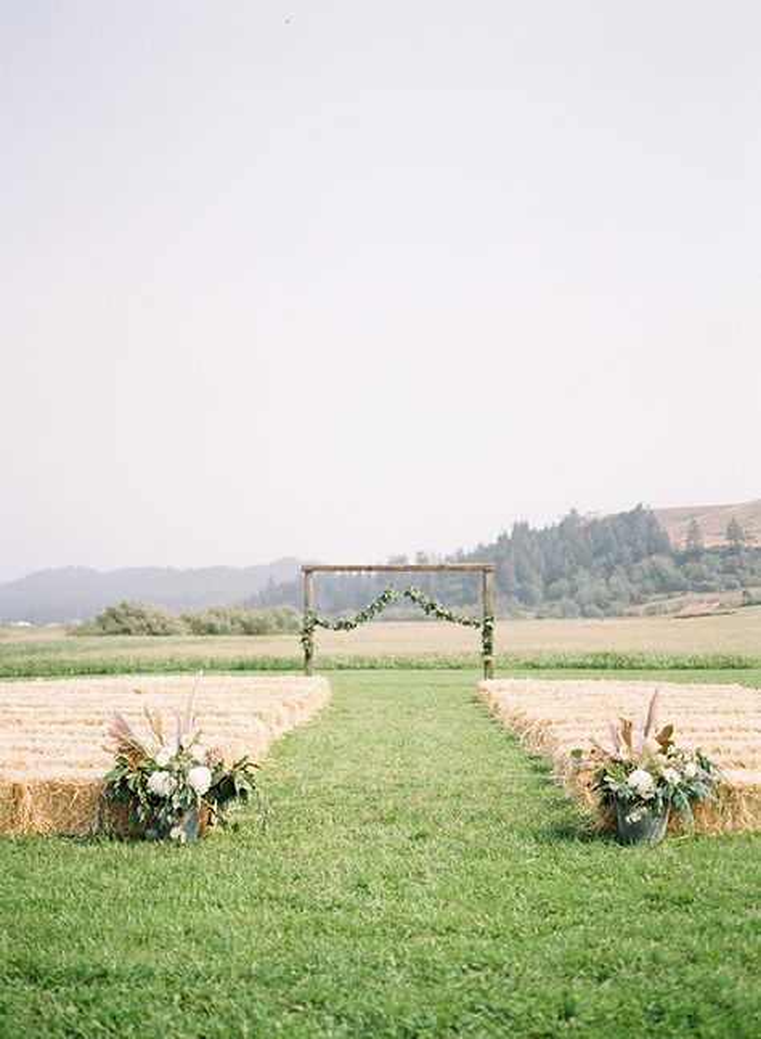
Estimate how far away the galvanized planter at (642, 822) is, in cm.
716.4
